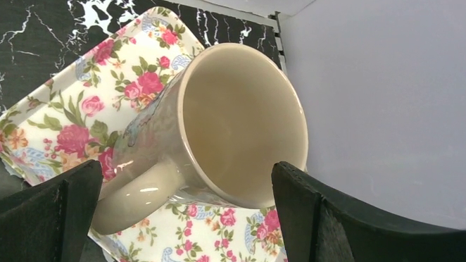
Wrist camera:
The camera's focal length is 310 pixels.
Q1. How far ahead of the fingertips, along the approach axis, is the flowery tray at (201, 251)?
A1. 0.016 meters

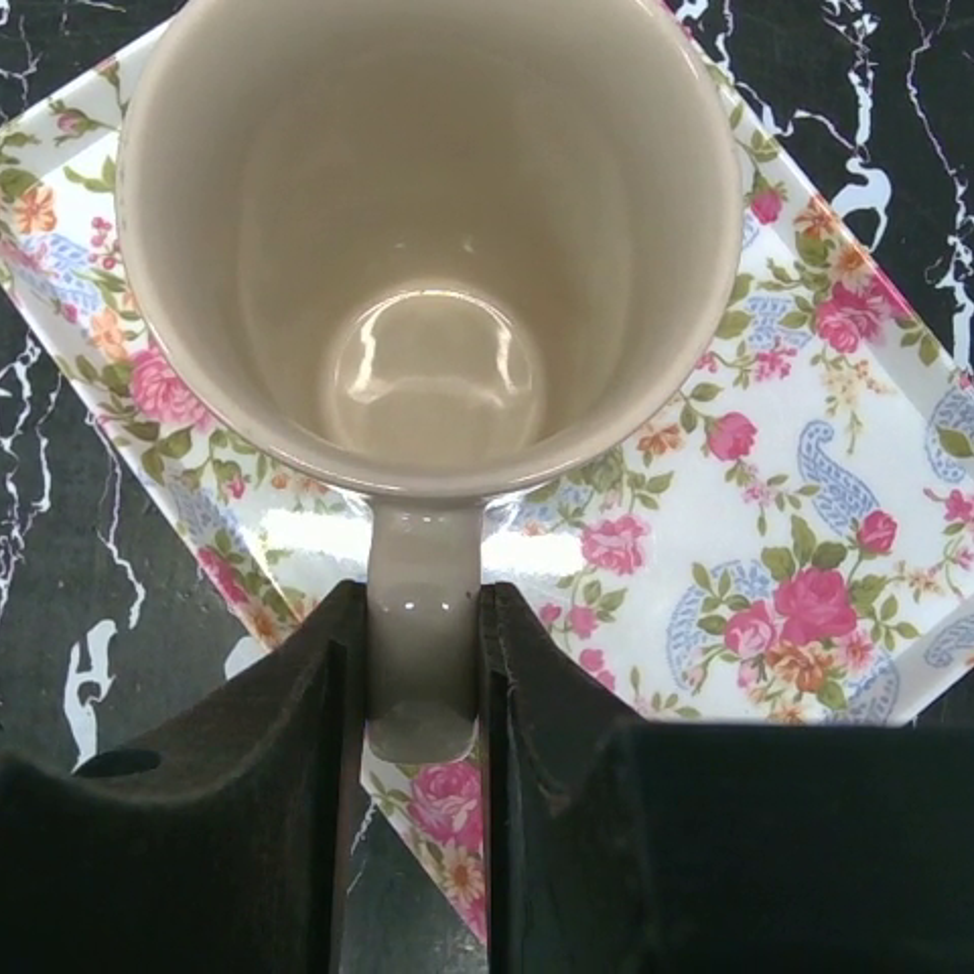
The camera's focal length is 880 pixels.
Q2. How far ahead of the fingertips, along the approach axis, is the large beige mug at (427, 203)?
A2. 0.064 meters

